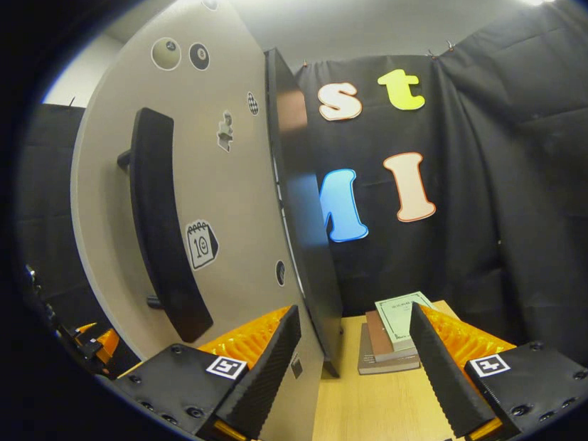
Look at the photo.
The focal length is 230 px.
When the spot at pixel (387, 366) and the spot at pixel (349, 255) are compared by distance to the camera, the closer is the spot at pixel (387, 366).
In camera coordinates, the spot at pixel (439, 143) has a depth of 718 mm.
Of the spot at pixel (302, 285) and the spot at pixel (357, 138), the lower depth value goes to the spot at pixel (302, 285).
For the spot at pixel (259, 254) versus the spot at pixel (467, 292), the deeper object is the spot at pixel (467, 292).
